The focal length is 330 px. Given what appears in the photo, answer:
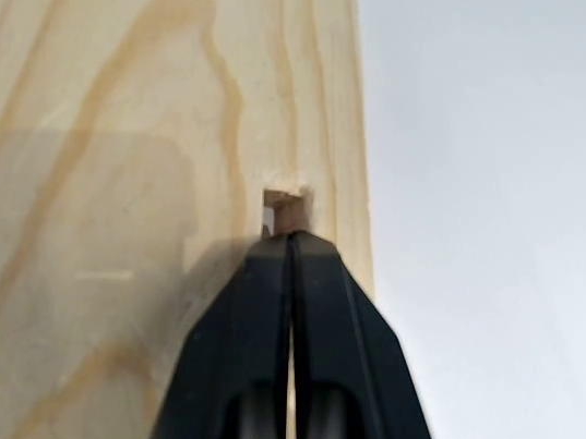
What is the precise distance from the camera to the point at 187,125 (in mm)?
104

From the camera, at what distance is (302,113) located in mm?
114

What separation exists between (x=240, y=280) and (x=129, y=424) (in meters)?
0.047

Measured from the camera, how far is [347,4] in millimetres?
132

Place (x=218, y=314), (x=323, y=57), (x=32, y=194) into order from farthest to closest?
(x=323, y=57), (x=32, y=194), (x=218, y=314)

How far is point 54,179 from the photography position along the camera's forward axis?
3.57 inches

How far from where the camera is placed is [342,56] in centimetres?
12.4

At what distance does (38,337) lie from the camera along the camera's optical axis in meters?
0.079

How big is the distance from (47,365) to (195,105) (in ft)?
0.273

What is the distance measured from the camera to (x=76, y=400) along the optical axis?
3.06 inches

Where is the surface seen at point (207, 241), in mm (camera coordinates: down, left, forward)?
(6, 25, 95)

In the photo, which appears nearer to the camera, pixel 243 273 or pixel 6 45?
pixel 243 273

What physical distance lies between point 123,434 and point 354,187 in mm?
94

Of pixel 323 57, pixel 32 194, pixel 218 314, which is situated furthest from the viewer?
pixel 323 57

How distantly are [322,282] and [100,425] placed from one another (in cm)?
6.5

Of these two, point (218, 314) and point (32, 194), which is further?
point (32, 194)

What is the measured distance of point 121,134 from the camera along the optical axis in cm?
9.9

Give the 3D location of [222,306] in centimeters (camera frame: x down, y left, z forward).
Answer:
(1.8, 1.5, 6.7)

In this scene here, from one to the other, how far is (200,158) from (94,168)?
0.098 feet

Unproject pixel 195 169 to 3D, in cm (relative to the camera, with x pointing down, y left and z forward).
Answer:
(-1.5, 3.0, 10.0)

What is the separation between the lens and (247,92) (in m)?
0.112

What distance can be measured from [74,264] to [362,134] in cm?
9.7

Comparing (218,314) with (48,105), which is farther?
(48,105)
